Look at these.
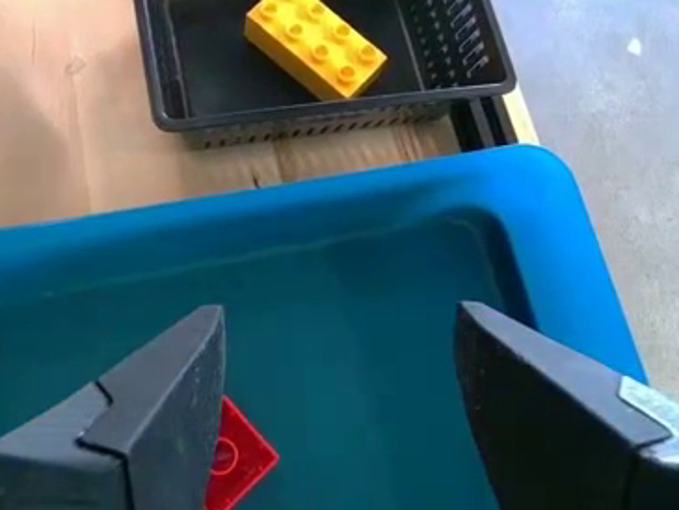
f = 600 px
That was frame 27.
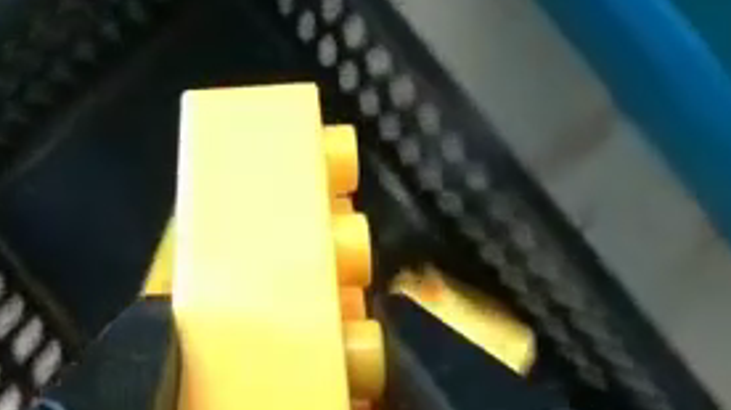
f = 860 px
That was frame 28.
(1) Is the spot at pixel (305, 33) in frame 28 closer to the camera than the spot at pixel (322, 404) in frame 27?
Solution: yes
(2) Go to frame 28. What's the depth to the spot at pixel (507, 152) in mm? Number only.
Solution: 154
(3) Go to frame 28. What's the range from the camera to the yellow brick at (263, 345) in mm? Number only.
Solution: 92
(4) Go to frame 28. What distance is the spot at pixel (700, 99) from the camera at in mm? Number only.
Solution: 153
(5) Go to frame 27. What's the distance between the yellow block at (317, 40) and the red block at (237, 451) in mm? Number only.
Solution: 193
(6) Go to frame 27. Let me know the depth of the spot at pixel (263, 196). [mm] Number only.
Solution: 228
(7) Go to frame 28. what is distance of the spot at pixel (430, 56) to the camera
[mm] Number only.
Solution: 152
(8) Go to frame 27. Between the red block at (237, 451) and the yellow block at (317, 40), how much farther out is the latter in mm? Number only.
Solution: 61
